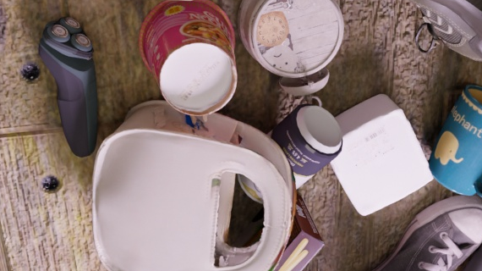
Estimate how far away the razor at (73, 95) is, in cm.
76.1
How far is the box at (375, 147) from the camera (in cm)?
86.2
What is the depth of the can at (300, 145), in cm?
81.0
